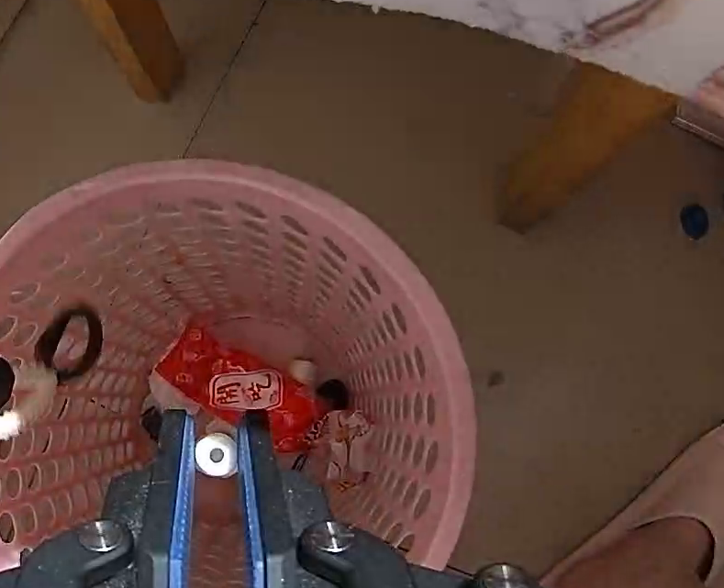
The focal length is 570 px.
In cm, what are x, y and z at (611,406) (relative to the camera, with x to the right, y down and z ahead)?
(22.0, 9.4, 44.7)

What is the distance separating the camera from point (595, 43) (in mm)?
92

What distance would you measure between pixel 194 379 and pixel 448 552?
0.837 feet

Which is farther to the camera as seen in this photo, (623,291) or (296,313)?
(623,291)

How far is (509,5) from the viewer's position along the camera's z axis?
9.3cm

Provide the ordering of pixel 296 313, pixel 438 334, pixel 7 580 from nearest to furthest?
1. pixel 7 580
2. pixel 438 334
3. pixel 296 313

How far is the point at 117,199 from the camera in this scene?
0.231 metres

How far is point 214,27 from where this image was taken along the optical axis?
474 mm

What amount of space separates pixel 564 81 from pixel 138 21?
381mm

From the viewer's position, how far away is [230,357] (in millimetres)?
410

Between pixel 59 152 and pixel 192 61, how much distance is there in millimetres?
149

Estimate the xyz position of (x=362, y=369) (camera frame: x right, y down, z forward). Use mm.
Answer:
(1, 48, 361)

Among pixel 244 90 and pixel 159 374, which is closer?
pixel 159 374

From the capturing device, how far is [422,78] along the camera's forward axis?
47.8 centimetres

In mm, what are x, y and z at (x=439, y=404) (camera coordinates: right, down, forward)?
(33, 46, 233)

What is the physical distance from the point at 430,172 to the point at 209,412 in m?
0.262

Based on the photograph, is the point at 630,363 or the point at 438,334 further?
the point at 630,363

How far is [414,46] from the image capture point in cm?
48.3

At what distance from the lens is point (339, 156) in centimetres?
46.2

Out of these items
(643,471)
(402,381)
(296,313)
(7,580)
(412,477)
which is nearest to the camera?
(7,580)

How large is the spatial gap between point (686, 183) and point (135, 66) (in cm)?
51.4

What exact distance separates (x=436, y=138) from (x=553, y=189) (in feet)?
0.461

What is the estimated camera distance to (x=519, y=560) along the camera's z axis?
425 millimetres
